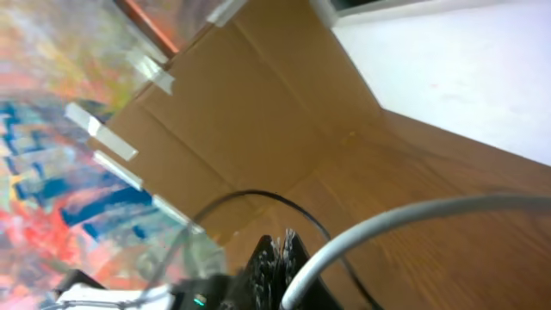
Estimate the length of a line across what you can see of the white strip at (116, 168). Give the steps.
True size ~ 17.2 cm
Endpoints: (94, 153), (141, 186)
Apparent size = sqrt((141 - 94)**2 + (186 - 153)**2) = 57 px
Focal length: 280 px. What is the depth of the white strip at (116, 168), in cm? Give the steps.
Depth = focal length * true size / apparent size = 280 * 17.2 / 57 = 84.5 cm
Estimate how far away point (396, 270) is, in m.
0.58
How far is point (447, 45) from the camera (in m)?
0.53
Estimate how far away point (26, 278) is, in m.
0.94
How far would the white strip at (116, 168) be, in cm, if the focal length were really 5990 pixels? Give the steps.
Depth = focal length * true size / apparent size = 5990 * 17.2 / 57 = 1807.5 cm
